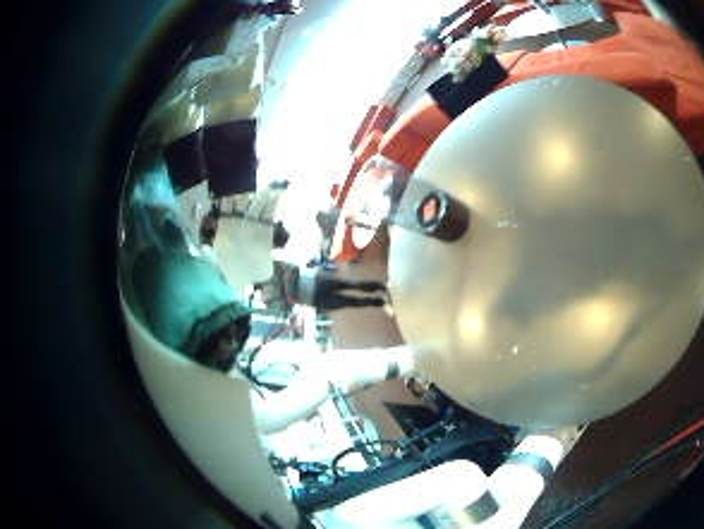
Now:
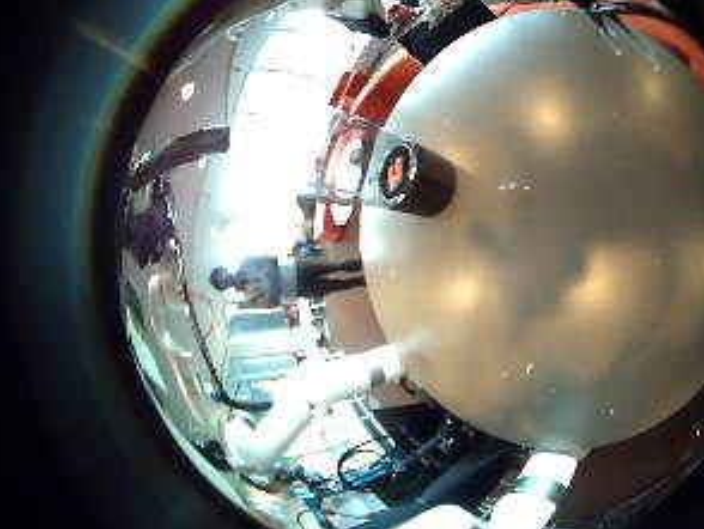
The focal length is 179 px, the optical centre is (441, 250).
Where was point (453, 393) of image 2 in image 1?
[460, 385]
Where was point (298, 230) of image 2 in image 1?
[313, 249]
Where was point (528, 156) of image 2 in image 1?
[519, 204]
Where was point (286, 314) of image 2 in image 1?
[291, 327]
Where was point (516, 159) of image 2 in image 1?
[511, 206]
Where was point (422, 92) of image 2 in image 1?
[448, 146]
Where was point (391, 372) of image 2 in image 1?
[404, 369]
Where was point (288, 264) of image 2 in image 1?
[309, 275]
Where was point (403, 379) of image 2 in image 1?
[412, 379]
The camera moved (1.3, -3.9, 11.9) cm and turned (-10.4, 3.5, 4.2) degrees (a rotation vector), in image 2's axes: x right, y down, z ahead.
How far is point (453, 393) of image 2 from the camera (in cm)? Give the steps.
In image 1: (460, 385)
Lens distortion: too large to triangulate
Depth by eye ≈ 28.9 cm
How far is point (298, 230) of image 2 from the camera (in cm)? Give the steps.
In image 1: (313, 249)
Lens distortion: too large to triangulate
Depth by eye ≈ 436.1 cm
